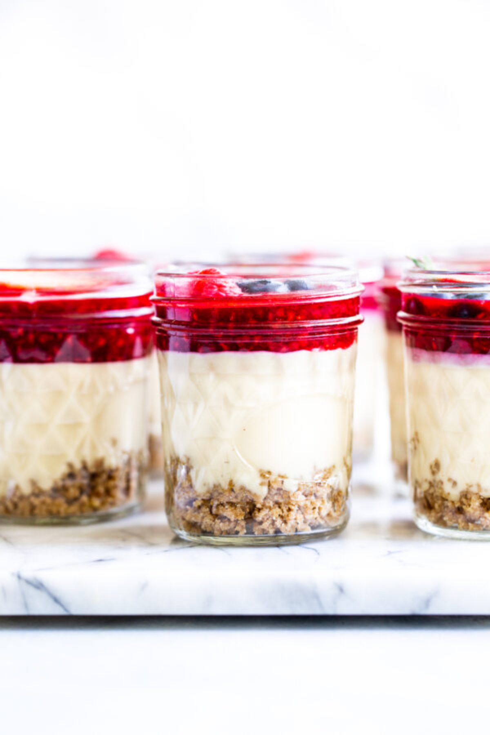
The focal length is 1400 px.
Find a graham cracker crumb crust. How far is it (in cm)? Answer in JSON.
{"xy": [252, 507], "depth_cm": 46.6}
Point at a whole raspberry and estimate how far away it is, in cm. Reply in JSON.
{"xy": [210, 284], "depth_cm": 46.2}
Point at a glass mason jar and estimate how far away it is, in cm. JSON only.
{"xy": [255, 399], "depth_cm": 46.0}
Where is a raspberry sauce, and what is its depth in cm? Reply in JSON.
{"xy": [252, 313], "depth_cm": 45.9}
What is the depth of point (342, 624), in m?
0.448
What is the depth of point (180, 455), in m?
0.477
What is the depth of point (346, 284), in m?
0.476
